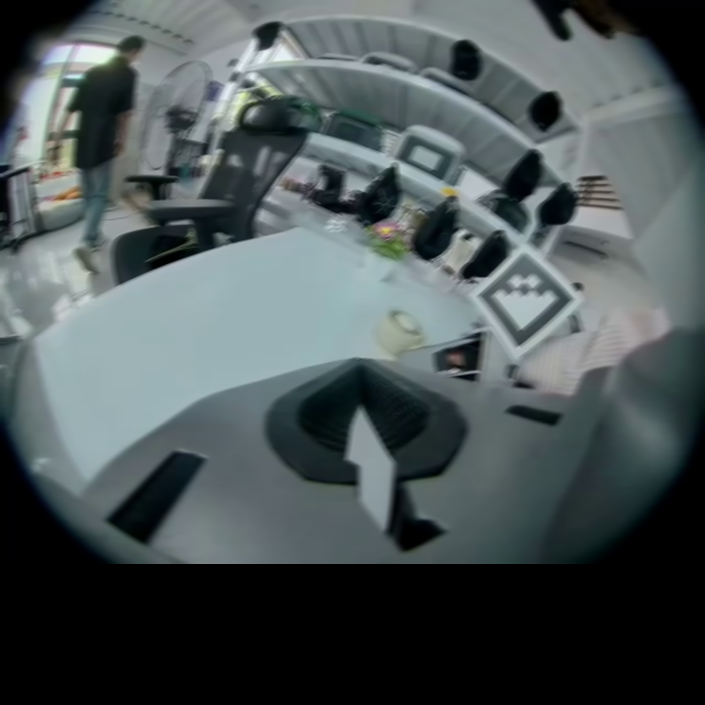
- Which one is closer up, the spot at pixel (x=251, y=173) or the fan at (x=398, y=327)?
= fan at (x=398, y=327)
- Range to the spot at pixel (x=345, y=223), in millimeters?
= 1068
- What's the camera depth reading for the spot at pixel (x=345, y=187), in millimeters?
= 1580
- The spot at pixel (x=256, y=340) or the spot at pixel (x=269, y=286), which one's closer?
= spot at pixel (x=256, y=340)
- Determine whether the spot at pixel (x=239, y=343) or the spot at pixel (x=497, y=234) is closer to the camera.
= spot at pixel (x=239, y=343)
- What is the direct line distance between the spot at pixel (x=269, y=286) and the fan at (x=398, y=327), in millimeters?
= 194
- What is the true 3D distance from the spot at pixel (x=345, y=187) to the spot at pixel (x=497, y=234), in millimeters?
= 1461
